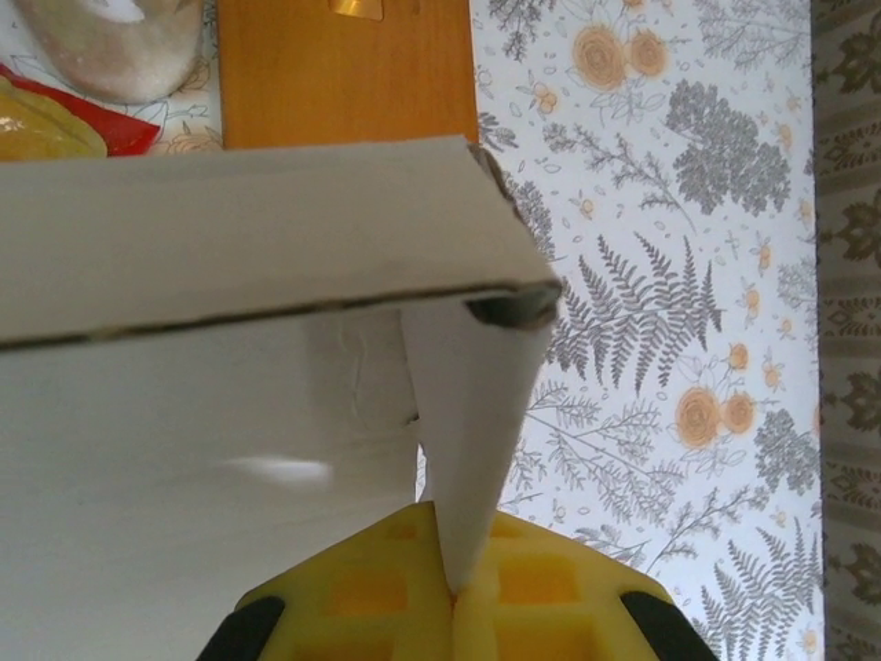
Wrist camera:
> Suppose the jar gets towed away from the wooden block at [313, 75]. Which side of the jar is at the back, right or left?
right
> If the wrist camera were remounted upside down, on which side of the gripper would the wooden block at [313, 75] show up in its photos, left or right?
right
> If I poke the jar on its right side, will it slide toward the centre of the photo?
no
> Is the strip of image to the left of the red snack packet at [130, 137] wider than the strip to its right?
no
